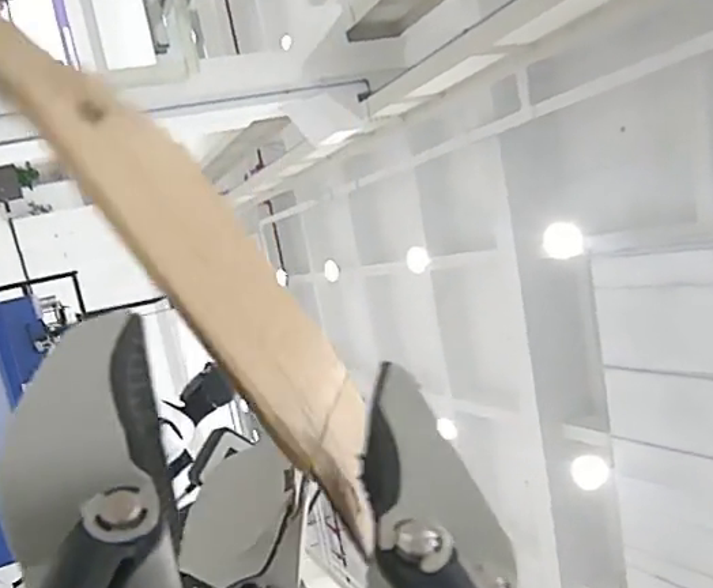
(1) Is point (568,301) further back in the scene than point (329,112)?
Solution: Nope
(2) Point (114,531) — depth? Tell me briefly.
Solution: That's 8 cm.
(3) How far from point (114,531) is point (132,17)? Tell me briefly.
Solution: Close to 723 cm.
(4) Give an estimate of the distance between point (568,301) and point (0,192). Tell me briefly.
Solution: It's about 515 cm.
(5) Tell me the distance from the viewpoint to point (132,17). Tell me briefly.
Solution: Close to 644 cm.
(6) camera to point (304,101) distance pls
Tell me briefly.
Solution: About 531 cm from the camera.
